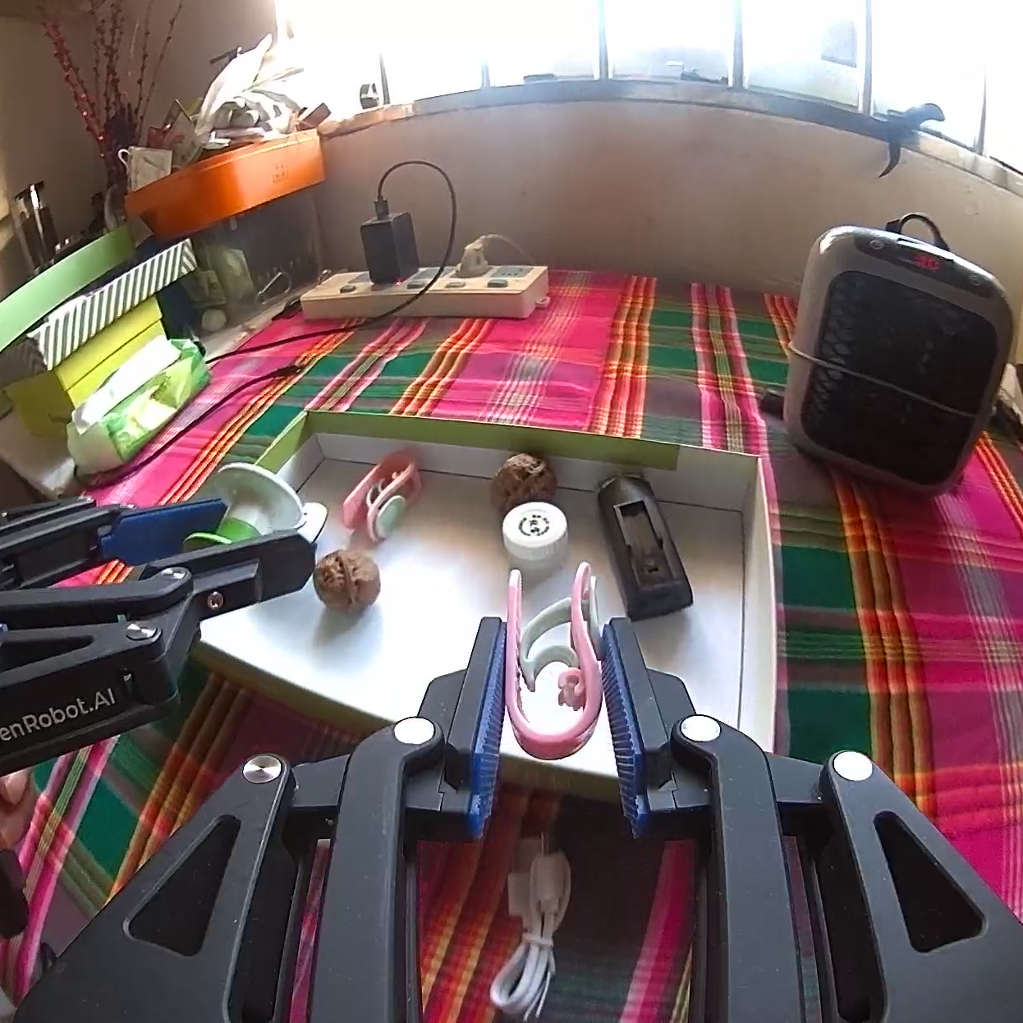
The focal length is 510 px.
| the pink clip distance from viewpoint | 9.7 centimetres |
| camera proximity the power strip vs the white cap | The white cap |
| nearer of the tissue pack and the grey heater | The grey heater |
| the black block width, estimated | 2.4 centimetres |
